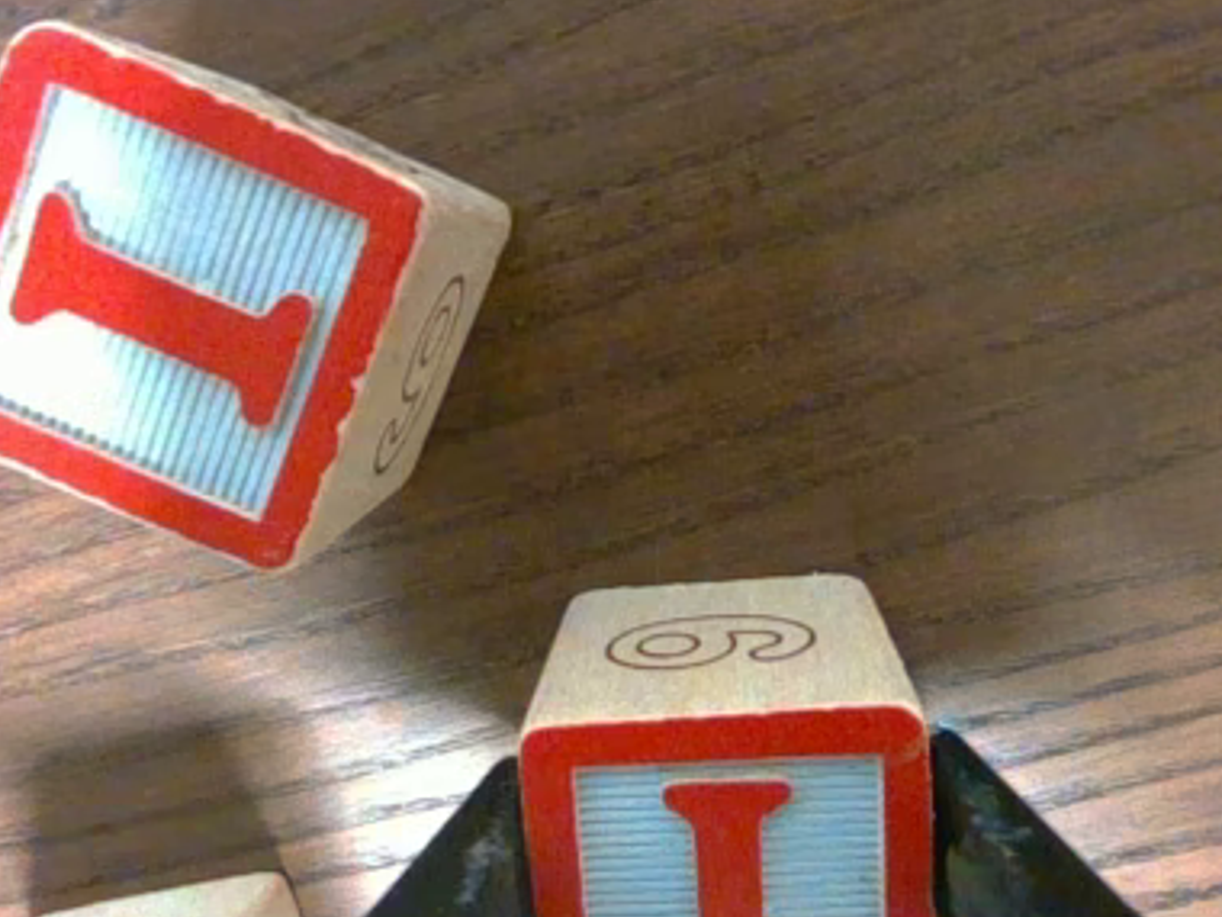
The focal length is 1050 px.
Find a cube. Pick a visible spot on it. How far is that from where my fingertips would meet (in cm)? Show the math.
Where the fingertips would meet: at (698, 836), depth ≈ 9.5 cm
Cube: at (213, 278), depth ≈ 7.0 cm
Ahead = object depth - fingertip depth = 7.0 - 9.5 = -2.5 cm
Right of the fingertips ≈ -3.2 cm
Down from the fingertips ≈ -4.7 cm
Total distance = √(ahead² + right² + down²) = √((-2.5)² + (-3.2)² + (-4.7)²) = 6.2 cm
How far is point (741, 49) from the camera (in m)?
0.095
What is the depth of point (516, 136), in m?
0.097
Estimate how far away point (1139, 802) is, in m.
0.110
